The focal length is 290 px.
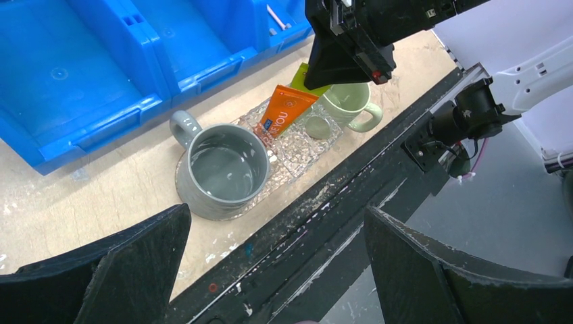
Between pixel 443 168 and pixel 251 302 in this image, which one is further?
pixel 443 168

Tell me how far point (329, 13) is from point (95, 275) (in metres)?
0.21

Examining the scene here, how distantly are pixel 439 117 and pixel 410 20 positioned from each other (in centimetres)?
38.7

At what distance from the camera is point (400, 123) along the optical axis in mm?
562

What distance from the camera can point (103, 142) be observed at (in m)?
0.33

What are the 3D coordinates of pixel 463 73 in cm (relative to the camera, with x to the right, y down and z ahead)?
(42.8, -22.0, 71.1)

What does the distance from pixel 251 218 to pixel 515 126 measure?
2.260ft

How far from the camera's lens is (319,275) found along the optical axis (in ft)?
1.31

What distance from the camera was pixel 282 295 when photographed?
1.232 feet

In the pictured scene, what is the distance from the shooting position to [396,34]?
0.740 feet

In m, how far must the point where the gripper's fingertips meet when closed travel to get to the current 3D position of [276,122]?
0.20

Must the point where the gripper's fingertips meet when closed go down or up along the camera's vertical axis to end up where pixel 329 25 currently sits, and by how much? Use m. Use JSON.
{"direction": "up", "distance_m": 0.129}

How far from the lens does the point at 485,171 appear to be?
602 mm

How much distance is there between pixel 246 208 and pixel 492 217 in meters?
0.49

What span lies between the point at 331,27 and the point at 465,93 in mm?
379

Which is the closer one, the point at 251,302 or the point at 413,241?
the point at 413,241

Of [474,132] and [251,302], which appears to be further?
[474,132]

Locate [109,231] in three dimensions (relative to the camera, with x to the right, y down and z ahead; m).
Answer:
(-0.205, 0.078, 0.327)

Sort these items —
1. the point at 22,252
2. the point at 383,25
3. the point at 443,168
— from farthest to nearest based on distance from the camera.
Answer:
the point at 443,168
the point at 22,252
the point at 383,25

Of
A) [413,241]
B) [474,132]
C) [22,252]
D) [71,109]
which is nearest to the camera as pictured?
[413,241]

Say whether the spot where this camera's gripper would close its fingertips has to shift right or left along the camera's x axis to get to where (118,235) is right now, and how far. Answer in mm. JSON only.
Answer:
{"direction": "left", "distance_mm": 52}

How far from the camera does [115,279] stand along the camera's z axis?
0.274 ft

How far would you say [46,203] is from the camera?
12.34 inches

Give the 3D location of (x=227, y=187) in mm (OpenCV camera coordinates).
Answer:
(-82, 31, 382)

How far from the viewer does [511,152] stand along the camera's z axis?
2.160 ft

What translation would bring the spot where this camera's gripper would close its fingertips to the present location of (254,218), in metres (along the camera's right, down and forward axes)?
(-0.042, 0.051, 0.249)

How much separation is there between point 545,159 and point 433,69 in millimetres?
363
